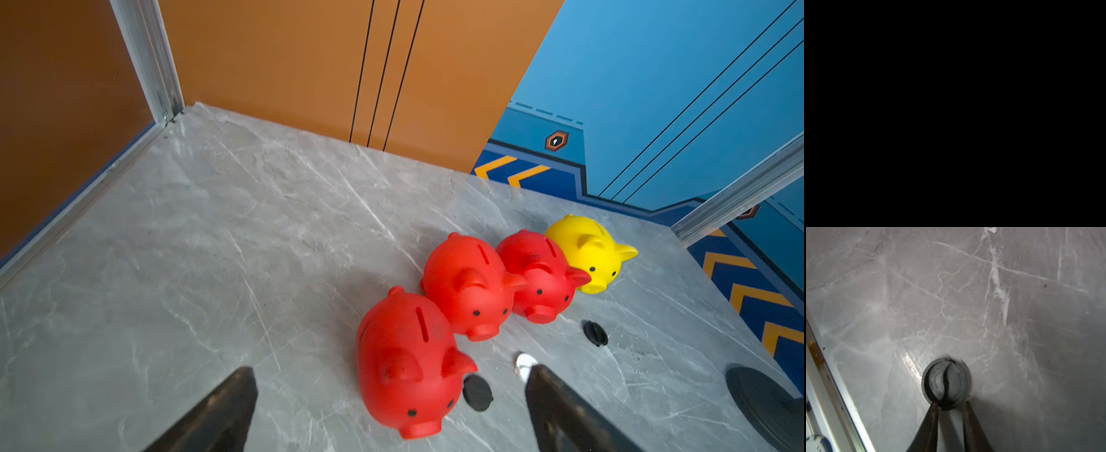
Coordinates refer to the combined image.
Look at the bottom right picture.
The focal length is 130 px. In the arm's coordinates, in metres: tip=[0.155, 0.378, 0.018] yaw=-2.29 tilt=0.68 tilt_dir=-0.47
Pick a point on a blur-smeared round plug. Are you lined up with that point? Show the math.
Blur-smeared round plug: at (955, 380)
Spot straight below the gripper: (952, 407)
Error right in the image ≈ 0.003 m
Error up in the image ≈ 0.019 m
Image right, in the arm's axes = (cos(yaw), sin(yaw)) = (cos(-2.29), sin(-2.29)) = (-0.659, -0.752)
Image up, in the arm's axes = (-sin(yaw), cos(yaw)) = (0.752, -0.659)
Move = error right × image right + error up × image up = 0.003 × (-0.659, -0.752) + 0.019 × (0.752, -0.659) = (0.012, -0.015) m
New position = tip + move = (0.155, 0.378) + (0.012, -0.015) = (0.167, 0.363) m
Length of the move = √(0.012² + (-0.015)²) = 0.019 m
Lined up (within 0.02 m)? 0.019 < 0.02, so yes
